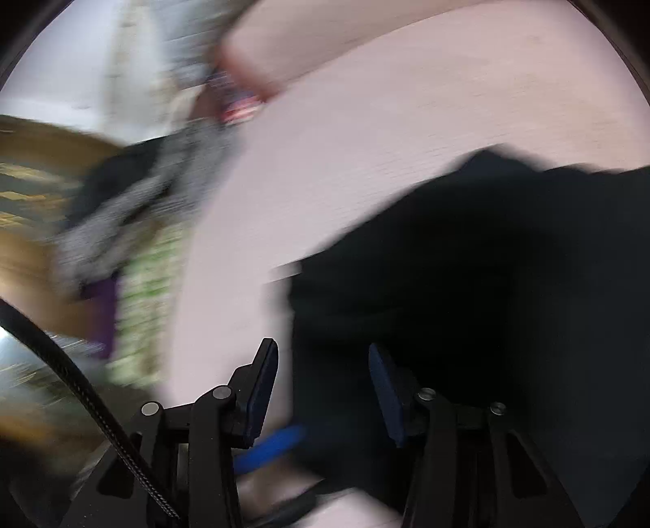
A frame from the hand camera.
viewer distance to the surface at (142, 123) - 0.752 m
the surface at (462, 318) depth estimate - 0.107 m
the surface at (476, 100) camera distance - 0.117 m
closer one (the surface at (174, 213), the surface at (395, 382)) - the surface at (395, 382)
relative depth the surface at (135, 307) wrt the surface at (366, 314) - 0.342 m
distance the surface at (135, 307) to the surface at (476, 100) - 0.701 m
